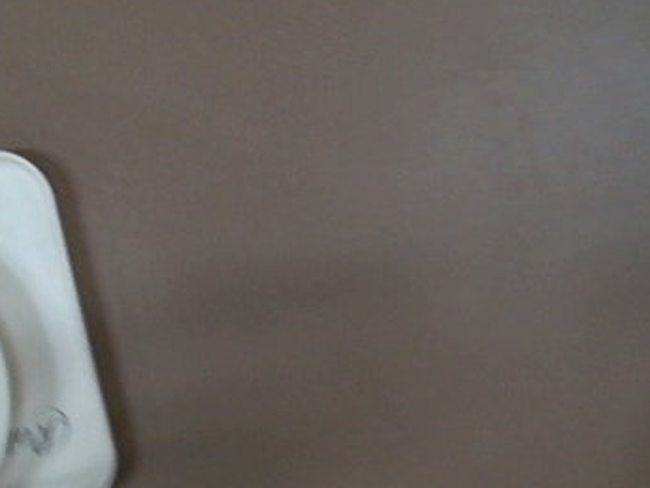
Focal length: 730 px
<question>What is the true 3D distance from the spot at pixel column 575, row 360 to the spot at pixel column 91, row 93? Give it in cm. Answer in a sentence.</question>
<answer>The spot at pixel column 575, row 360 and the spot at pixel column 91, row 93 are 31.5 centimeters apart.</answer>
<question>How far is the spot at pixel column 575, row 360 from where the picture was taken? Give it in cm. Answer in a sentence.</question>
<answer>Seen from the camera, the spot at pixel column 575, row 360 lies at a depth of 40.6 centimeters.</answer>
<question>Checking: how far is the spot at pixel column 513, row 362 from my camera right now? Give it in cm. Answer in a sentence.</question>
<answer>The camera is separated from the spot at pixel column 513, row 362 by 40.9 centimeters.</answer>
